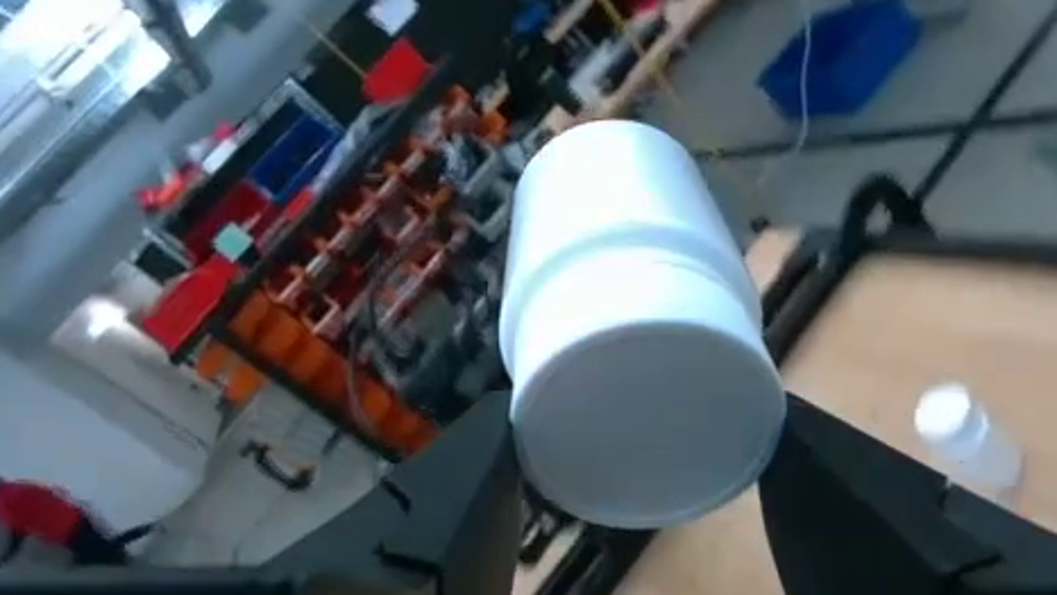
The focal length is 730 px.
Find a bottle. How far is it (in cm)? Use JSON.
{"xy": [976, 450], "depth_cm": 46.9}
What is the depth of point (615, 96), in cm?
252.1
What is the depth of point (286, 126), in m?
4.290
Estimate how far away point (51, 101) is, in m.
3.959
